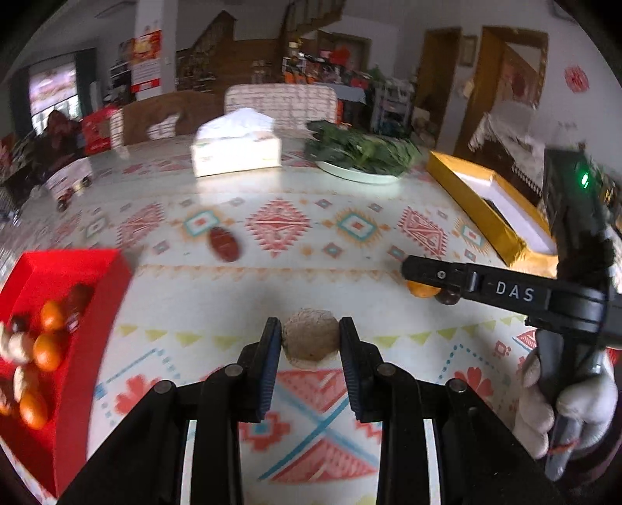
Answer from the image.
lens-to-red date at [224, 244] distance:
0.204 metres
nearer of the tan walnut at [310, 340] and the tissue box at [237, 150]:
The tan walnut
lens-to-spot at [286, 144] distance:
0.470 metres
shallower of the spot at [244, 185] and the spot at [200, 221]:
The spot at [200, 221]
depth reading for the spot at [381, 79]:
2.881 metres
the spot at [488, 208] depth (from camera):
0.278 metres
